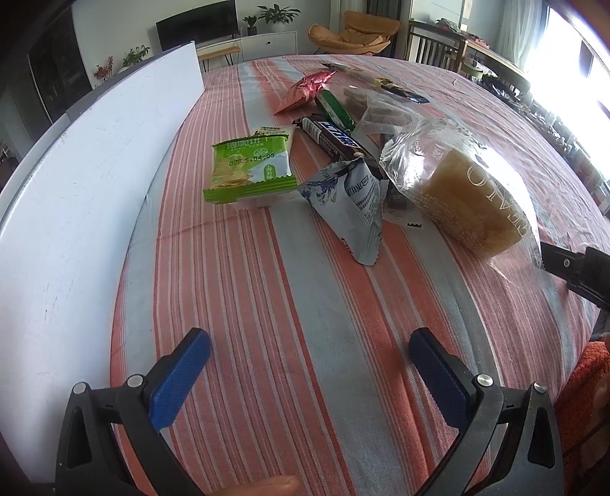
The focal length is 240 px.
[request] Locate the striped tablecloth with one point. Answer absent if you can't see it.
[reply] (289,290)
[request] Where in the image can you see the bagged milk toast loaf? Answer absent if you can't see it.
[reply] (465,194)
[request] Compute the depth of the spot at pixel (452,332) in camera coordinates. [cm] Roughly is fine. Reply in plain English.
[reply] The spot at pixel (452,332) appears at a camera distance of 11 centimetres.
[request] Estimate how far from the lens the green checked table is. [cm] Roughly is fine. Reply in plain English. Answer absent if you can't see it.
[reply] absent
[request] Guess how far the green cracker pack is from the lens. [cm] Roughly is fine. Reply in plain English. Answer absent if you can't see it.
[reply] From the look of it, the green cracker pack is 13 centimetres from the camera.
[request] how far away is the spot at pixel (483,253) from the dark chocolate bar at (333,139)
[cm] Roughly is fine. Reply in plain English. Answer absent if you can't see it.
[reply] Taking depth into account, the dark chocolate bar at (333,139) and the spot at pixel (483,253) are 14 centimetres apart.
